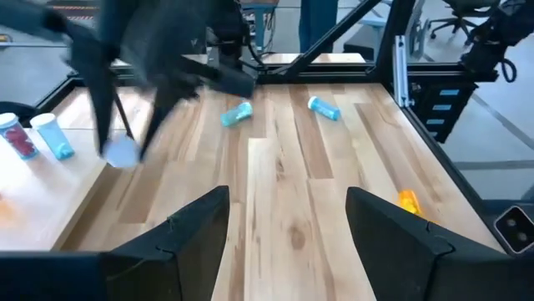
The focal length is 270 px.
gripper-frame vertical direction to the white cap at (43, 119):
down
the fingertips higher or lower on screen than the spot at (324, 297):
higher
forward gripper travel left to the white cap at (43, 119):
0.24 m
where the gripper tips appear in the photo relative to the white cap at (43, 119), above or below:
below
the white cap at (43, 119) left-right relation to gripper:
left
